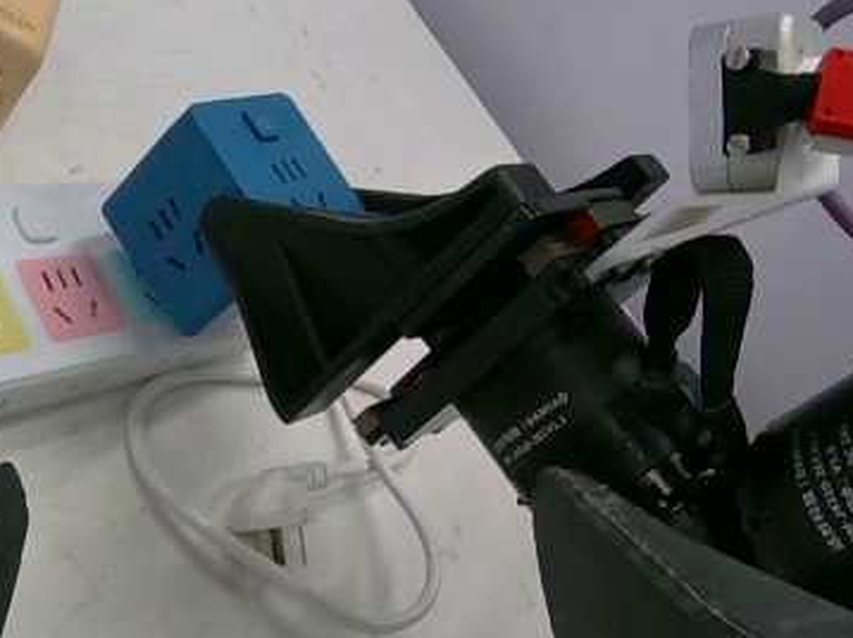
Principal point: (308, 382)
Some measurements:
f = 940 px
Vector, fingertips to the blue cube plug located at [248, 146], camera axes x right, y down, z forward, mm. (-15, -96, 165)
